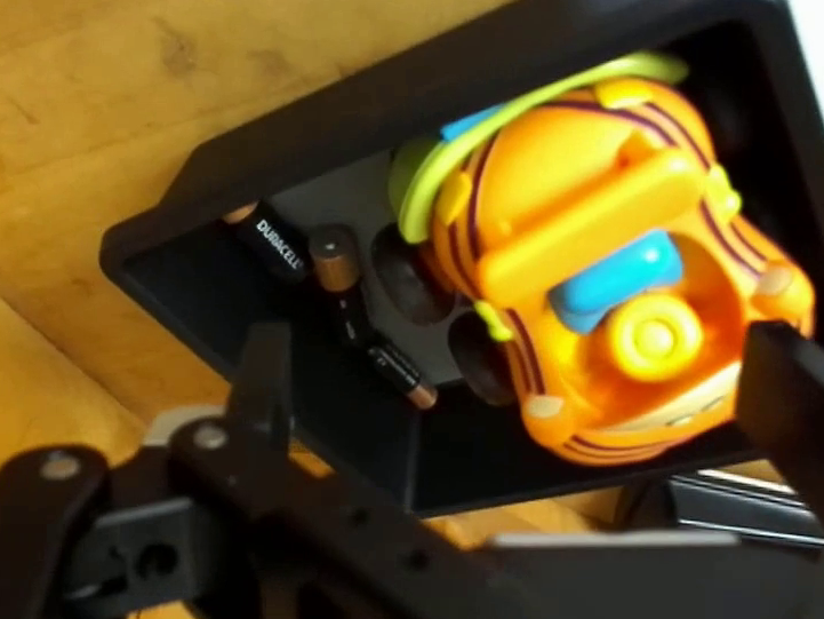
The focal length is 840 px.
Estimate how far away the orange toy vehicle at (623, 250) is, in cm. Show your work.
True span ≈ 6.1 cm
Edge pixels: (489, 330), (730, 187)
Span in the image = √((730 − 489)² + (330 − 187)²) = 280 px
Depth = focal length × true span / span in the image = 840 × 6.1 / 280 = 18.3 cm
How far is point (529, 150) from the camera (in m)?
0.174
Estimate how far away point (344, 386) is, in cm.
29.7
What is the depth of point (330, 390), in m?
0.290
